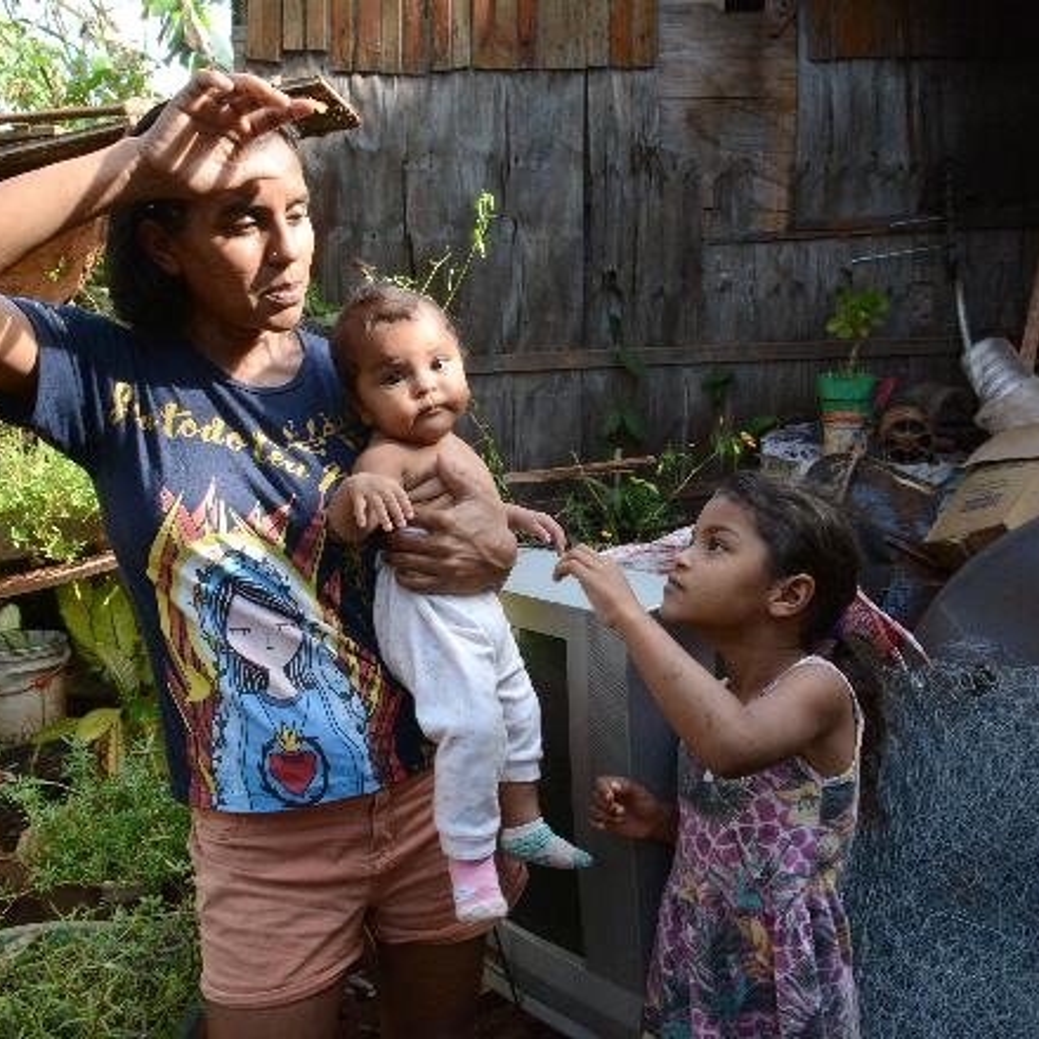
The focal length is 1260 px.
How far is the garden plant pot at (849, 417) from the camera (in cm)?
576.2
